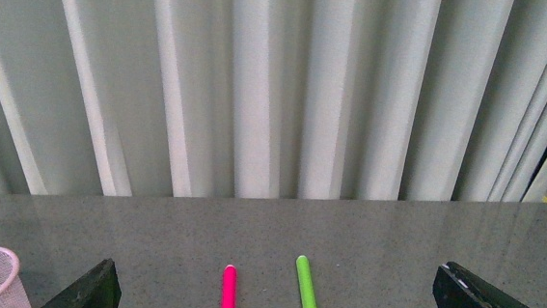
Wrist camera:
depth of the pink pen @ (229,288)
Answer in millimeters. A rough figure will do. 453 mm
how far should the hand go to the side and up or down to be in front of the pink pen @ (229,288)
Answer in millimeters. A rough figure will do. Left by 20 mm, down by 261 mm
